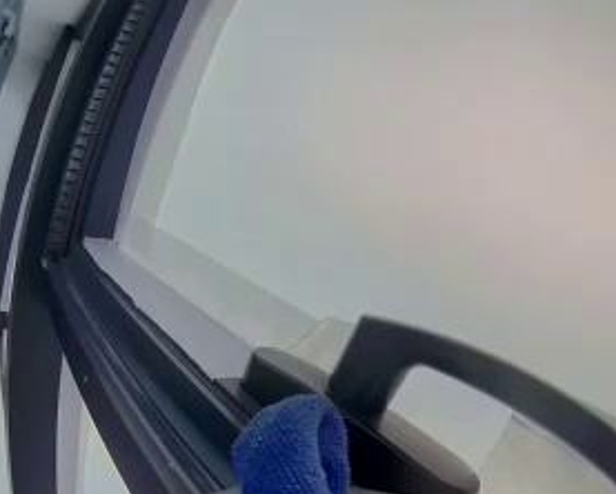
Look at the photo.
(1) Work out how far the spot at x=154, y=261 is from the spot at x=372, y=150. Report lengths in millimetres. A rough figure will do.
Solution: It's about 245mm.
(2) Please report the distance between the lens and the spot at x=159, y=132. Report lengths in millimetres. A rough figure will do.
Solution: Depth: 390mm.
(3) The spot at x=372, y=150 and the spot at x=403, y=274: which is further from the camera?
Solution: The spot at x=372, y=150 is the farther one.
